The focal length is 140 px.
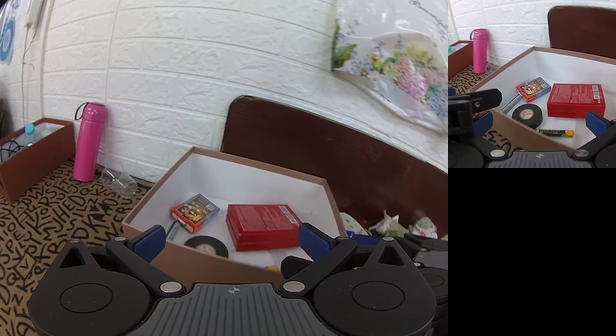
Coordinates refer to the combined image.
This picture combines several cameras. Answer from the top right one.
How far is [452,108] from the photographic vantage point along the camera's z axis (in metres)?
0.074

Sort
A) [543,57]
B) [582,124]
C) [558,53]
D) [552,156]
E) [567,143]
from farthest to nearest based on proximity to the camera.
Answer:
[543,57]
[558,53]
[582,124]
[567,143]
[552,156]

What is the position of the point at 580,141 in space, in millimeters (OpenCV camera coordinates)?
(105, 130, 288)

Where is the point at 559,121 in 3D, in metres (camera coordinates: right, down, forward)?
(0.066, 0.094, 0.342)

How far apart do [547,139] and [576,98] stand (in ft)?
0.570

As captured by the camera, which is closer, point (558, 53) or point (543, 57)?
point (558, 53)

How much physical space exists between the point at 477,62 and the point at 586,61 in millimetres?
457

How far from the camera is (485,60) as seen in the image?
0.616m

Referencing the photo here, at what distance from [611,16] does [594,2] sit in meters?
0.058

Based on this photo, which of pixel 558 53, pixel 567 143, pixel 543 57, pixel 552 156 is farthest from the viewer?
pixel 543 57

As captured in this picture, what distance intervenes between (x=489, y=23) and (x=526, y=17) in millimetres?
208

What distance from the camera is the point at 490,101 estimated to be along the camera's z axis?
0.133 meters

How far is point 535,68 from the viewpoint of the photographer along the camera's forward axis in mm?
497

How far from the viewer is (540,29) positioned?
43.3 centimetres

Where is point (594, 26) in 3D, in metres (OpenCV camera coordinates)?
(0.154, -0.141, 0.313)

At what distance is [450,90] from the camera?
0.195 m

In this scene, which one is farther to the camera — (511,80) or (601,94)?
(511,80)

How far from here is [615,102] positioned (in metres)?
0.354

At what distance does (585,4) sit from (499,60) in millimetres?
456

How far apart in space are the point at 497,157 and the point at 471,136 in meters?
0.032

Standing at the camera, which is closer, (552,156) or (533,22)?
(552,156)

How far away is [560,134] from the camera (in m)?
0.304

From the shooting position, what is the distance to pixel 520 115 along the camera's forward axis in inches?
14.38
